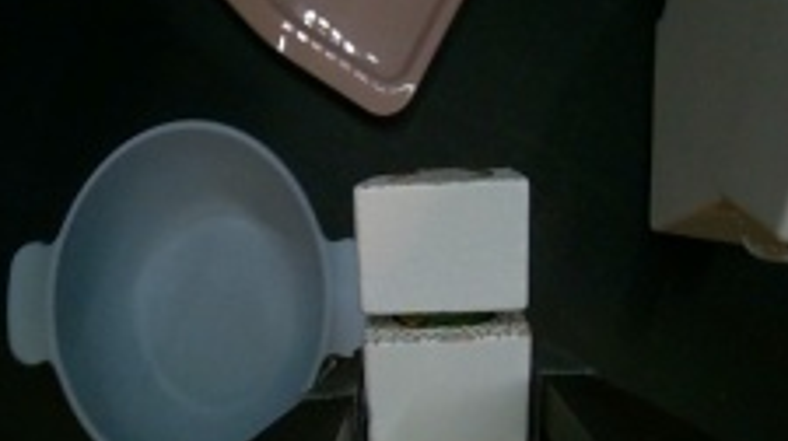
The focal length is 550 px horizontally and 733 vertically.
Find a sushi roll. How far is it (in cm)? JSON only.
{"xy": [446, 278], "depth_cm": 11.0}
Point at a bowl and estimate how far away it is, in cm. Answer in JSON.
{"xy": [194, 302], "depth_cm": 27.8}
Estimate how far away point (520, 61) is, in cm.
31.0
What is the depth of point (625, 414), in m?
0.098
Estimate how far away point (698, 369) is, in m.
0.301
